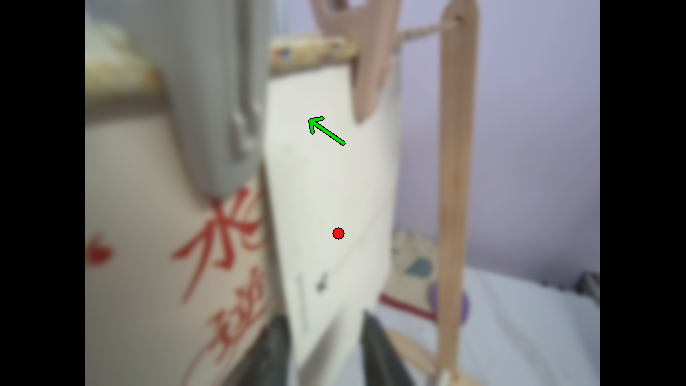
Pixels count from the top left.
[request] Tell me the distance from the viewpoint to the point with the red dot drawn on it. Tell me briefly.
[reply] The point with the red dot drawn on it sits about 9.8 cm away.
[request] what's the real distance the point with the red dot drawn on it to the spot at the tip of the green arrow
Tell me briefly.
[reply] Estimated: 4.6 cm.
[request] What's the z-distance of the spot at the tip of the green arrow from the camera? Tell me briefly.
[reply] It's roughly 6.7 cm from the lens.
